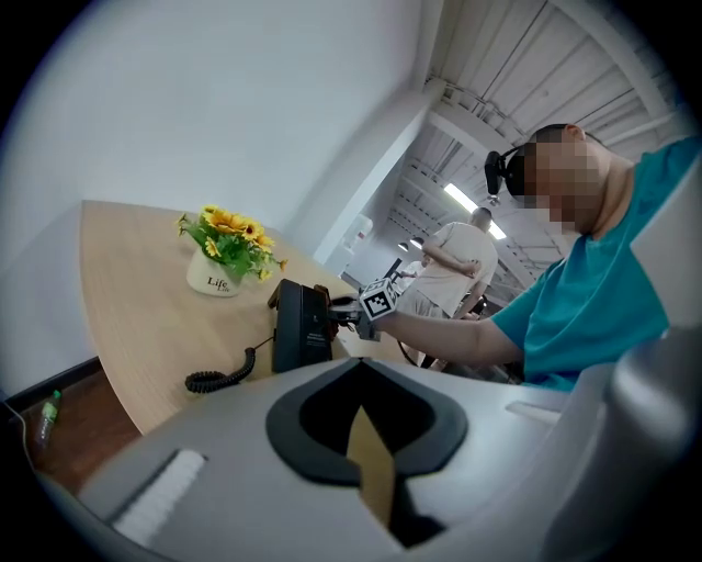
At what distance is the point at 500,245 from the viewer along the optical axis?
2903 mm

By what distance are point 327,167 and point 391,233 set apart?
3.481m

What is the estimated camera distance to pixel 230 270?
0.284 metres

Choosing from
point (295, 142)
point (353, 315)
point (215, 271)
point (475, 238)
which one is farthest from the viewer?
point (475, 238)

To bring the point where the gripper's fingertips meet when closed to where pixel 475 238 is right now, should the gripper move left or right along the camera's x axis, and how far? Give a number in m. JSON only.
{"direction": "right", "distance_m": 0.863}

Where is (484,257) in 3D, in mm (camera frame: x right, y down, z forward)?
(928, -157, 992)

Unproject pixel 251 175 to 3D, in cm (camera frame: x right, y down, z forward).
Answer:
(-45.4, -46.8, 60.2)

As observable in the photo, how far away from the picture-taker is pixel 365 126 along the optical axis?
1031 millimetres

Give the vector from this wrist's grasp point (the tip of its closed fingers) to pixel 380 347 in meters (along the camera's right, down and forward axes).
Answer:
(0.081, 0.172, 0.413)

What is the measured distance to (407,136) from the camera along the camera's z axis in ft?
4.049

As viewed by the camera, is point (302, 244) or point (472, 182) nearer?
point (302, 244)

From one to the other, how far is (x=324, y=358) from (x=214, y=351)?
19.2 cm

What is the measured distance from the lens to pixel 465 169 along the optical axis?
1963 mm

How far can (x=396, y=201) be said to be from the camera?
416.1cm

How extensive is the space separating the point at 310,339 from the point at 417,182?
144.45 inches

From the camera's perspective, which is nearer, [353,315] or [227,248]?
[227,248]

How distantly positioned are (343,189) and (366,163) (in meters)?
0.286

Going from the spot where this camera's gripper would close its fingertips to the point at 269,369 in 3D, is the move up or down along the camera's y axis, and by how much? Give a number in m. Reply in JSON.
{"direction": "down", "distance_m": 0.094}

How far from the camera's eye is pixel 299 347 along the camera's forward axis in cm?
28.0

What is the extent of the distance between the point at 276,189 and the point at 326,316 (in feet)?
2.675

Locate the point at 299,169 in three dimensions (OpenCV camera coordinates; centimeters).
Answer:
(-31.4, -65.0, 85.0)

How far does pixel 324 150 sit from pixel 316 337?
111.0 cm

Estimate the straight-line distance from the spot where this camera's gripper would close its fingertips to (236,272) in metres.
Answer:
0.285

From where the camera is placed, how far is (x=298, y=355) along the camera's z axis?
0.269m

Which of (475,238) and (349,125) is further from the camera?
(475,238)

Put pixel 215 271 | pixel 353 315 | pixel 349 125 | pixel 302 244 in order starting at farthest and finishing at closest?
pixel 302 244 → pixel 349 125 → pixel 353 315 → pixel 215 271

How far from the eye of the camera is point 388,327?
0.401 metres
